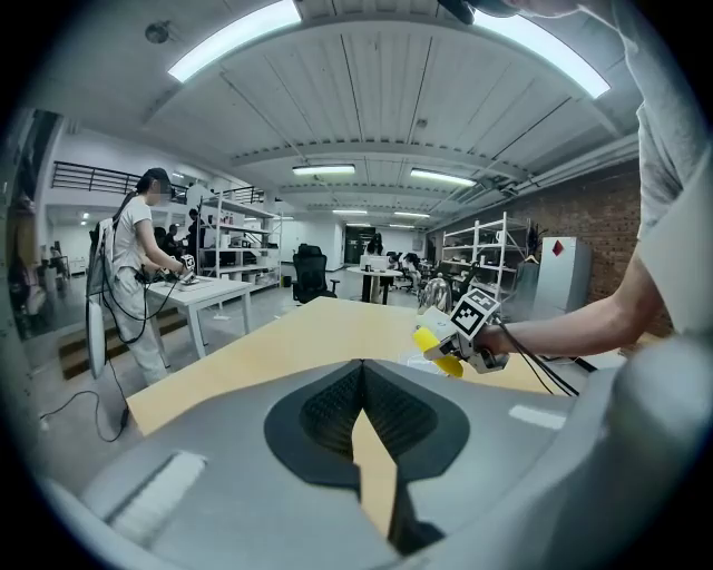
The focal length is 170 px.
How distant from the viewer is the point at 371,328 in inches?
25.85

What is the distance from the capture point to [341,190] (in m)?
4.123

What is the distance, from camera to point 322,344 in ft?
1.692

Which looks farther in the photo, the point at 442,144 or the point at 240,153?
the point at 240,153

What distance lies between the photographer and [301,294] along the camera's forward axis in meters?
2.264

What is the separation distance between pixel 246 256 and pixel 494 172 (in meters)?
5.462

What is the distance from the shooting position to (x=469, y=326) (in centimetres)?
28.1

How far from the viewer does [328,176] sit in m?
3.612

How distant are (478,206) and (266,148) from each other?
5.204 meters

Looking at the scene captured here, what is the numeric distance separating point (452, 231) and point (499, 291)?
2.831m

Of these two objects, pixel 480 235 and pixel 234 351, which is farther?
pixel 480 235

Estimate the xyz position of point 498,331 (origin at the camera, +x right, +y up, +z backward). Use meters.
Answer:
(0.269, -0.096, -0.259)

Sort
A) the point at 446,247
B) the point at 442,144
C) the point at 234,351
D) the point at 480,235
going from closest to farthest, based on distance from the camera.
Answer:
1. the point at 234,351
2. the point at 442,144
3. the point at 480,235
4. the point at 446,247

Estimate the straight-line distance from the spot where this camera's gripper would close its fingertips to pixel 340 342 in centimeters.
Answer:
46.1

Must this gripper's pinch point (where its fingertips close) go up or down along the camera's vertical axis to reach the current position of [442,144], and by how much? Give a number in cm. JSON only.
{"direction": "up", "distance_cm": 216.2}

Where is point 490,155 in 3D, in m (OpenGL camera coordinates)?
(2.160, 2.050, -1.908)

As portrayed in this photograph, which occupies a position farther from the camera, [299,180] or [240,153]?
[299,180]

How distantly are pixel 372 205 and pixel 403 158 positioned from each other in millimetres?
2192

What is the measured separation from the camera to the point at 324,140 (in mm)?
2222

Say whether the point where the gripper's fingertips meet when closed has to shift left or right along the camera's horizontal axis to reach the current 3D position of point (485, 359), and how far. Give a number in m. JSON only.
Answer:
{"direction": "right", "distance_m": 0.242}

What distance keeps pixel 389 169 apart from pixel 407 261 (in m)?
2.462

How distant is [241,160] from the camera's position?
2.477 metres

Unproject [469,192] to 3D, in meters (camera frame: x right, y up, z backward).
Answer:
(2.528, 2.019, -3.127)

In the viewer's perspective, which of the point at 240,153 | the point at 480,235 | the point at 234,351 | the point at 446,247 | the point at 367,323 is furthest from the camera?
the point at 446,247

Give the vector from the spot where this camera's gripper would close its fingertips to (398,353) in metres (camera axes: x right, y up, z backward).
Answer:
(0.118, -0.172, -0.380)

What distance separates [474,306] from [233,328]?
2.551 meters

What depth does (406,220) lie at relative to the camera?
4.789 meters
